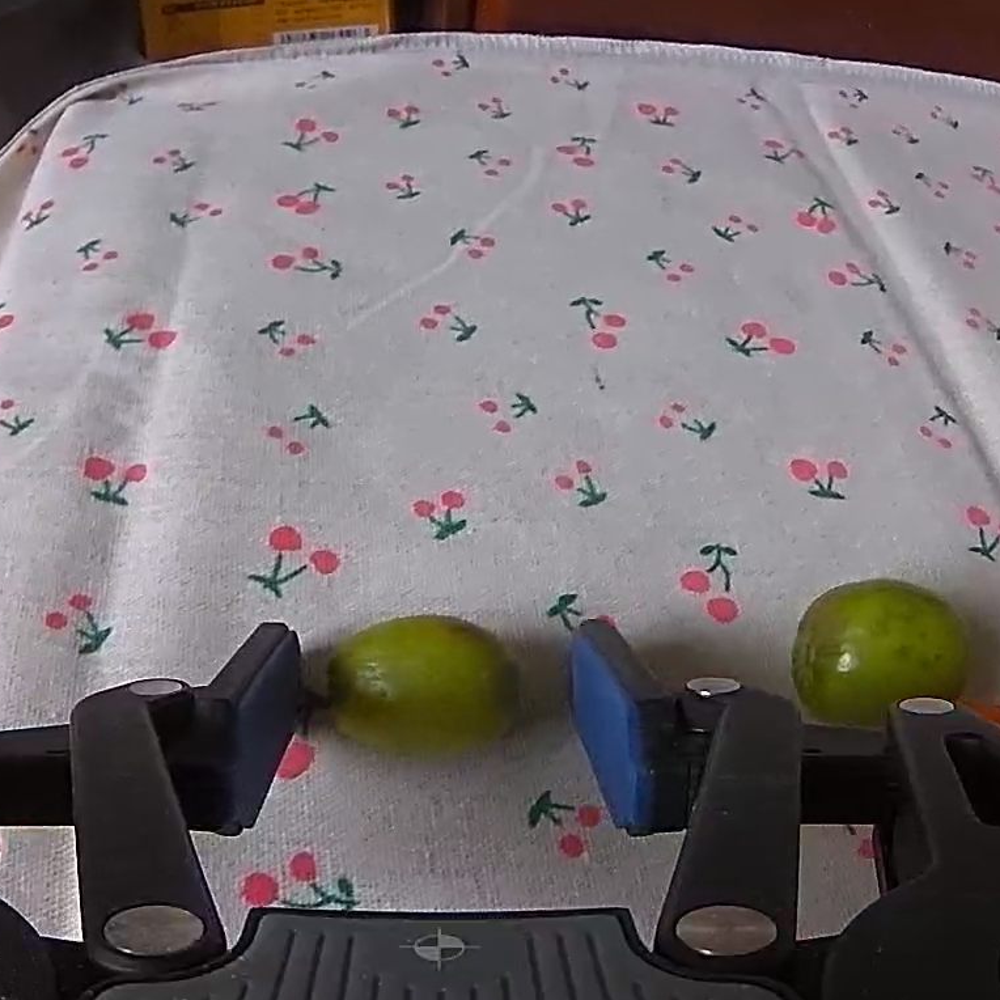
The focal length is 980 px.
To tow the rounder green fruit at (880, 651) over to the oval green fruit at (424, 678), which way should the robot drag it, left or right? left
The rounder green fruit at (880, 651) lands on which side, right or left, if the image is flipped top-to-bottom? right
